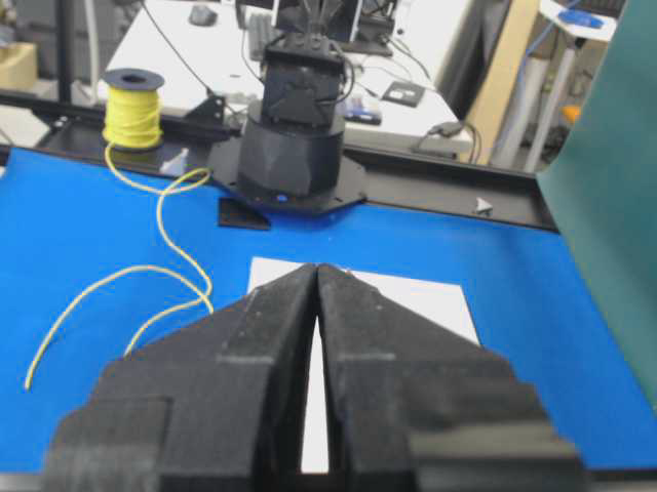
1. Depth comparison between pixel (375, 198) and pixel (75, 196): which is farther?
Pixel (375, 198).
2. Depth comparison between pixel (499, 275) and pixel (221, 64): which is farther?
Pixel (221, 64).
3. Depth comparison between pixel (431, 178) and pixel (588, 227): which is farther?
Pixel (431, 178).
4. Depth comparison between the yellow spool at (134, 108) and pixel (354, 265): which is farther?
The yellow spool at (134, 108).
